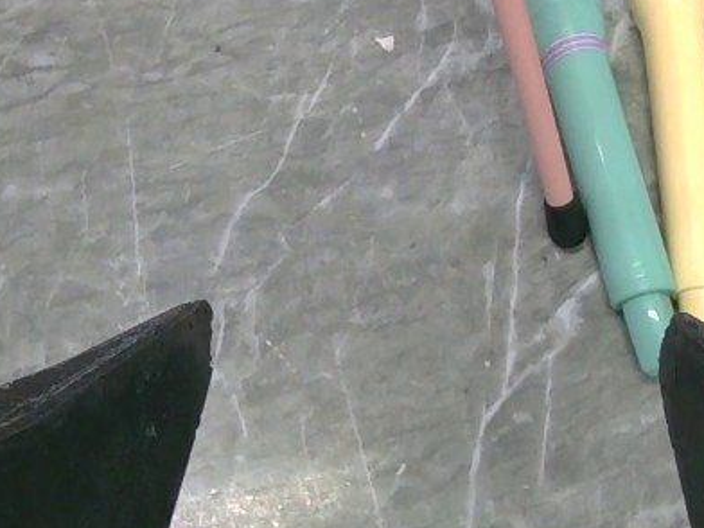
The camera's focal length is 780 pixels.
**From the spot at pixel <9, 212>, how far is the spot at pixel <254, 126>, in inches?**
About 4.8 in

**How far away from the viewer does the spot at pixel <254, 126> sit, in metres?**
About 0.413 m

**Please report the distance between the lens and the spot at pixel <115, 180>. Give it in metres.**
About 0.401 m

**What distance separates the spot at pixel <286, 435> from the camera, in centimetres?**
About 35.2 cm

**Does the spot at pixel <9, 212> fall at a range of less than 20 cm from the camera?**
No

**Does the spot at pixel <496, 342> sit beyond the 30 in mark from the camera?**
No

